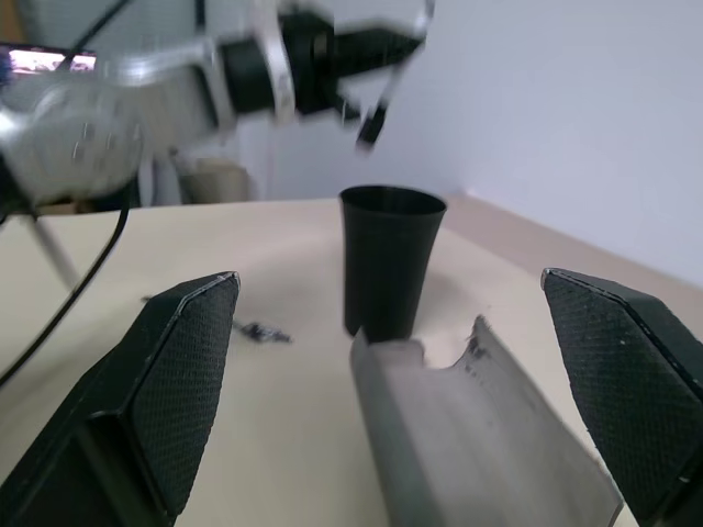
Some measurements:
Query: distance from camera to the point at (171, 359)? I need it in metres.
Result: 0.067 metres
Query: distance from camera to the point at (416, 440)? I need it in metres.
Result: 0.259 metres
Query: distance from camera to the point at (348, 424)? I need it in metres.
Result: 0.268 metres
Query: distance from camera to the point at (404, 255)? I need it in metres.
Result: 0.320 metres
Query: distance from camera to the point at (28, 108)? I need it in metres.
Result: 0.197 metres
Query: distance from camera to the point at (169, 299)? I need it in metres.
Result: 0.074 metres
